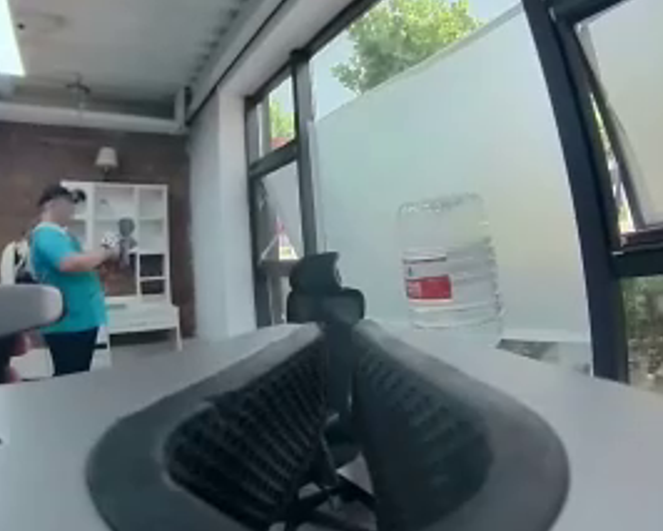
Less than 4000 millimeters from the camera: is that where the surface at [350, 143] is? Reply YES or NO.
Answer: YES.
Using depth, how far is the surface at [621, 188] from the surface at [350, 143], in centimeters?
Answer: 155.7 centimeters.
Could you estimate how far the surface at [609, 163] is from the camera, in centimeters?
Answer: 103.0 centimeters.
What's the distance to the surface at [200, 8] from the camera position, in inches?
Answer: 91.6 inches.
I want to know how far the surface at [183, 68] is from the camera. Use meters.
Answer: 3.265 meters.
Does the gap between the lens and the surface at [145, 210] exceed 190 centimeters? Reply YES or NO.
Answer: YES.
